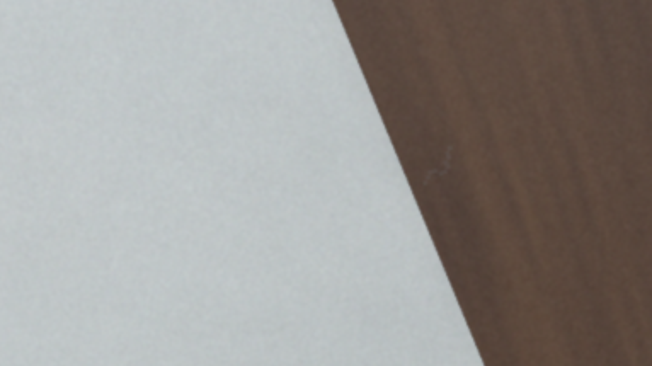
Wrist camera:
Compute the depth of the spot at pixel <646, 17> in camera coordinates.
Estimated at 3.5 in.
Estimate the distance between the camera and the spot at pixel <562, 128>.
Somewhere near 3.7 in.
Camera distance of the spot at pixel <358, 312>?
It's roughly 4.3 in from the lens.
